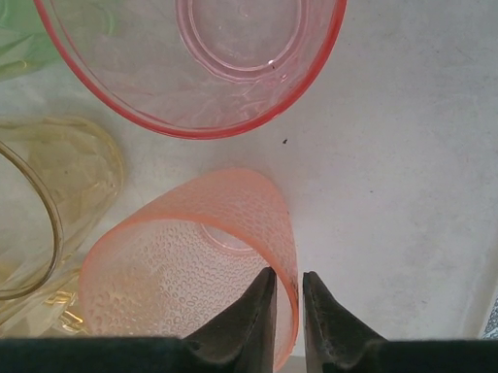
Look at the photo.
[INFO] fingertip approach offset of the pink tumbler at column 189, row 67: 4 inches
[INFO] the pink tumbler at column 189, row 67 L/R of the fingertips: left
